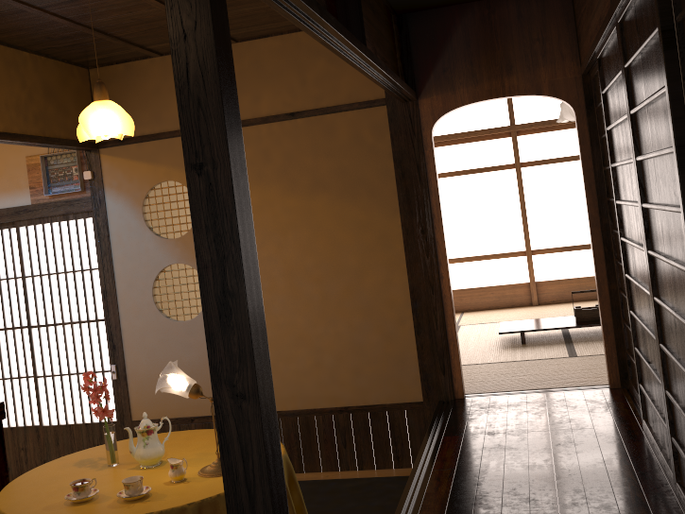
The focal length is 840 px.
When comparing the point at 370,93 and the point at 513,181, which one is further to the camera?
the point at 513,181

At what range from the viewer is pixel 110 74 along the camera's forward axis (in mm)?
5988

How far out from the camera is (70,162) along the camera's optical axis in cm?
609

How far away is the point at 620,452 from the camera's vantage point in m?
4.19

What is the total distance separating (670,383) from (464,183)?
10.5 metres

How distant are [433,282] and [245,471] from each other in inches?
153

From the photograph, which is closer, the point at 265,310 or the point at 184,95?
the point at 184,95

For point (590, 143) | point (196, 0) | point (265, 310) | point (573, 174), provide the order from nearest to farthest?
point (196, 0), point (590, 143), point (265, 310), point (573, 174)

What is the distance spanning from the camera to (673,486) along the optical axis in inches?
143

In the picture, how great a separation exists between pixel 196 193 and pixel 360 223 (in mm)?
3917

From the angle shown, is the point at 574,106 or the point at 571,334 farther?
the point at 571,334

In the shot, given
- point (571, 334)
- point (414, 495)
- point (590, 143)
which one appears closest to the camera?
point (414, 495)

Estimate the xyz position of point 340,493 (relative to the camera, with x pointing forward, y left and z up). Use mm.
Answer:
(5384, 14, -1489)

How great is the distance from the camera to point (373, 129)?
5.62 metres

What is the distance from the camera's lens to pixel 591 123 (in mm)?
5323

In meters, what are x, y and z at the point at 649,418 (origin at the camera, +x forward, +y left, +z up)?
(4.34, -1.55, -0.81)

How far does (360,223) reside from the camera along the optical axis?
5689 millimetres

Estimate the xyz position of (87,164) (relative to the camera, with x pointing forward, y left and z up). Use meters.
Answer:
(6.07, 1.87, 0.68)

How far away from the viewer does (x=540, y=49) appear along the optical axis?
17.6ft

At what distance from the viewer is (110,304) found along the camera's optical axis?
612 cm

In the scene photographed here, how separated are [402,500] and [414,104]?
2.71 m

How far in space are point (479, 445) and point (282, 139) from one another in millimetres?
2456

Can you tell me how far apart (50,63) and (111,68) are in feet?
1.80
